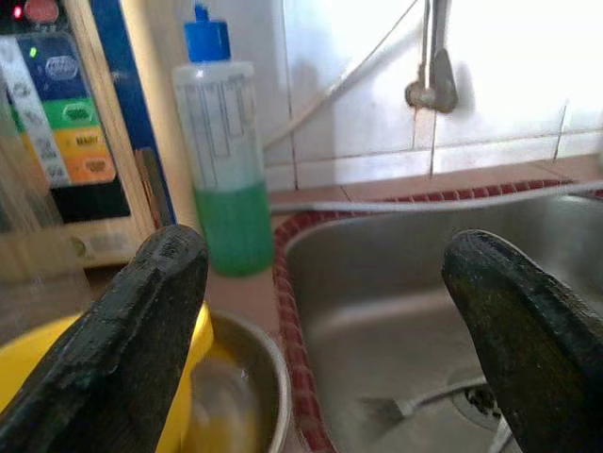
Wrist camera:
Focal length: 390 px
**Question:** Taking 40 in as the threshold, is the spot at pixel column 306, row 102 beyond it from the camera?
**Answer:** No

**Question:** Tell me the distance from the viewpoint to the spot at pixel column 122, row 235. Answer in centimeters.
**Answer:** 30.9 cm

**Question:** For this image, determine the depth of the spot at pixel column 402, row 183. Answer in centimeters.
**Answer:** 51.0 cm

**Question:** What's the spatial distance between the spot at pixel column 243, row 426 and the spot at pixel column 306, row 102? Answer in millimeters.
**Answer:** 378 mm

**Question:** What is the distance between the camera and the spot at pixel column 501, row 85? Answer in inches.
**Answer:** 19.6 in

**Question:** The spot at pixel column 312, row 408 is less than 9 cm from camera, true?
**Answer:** No

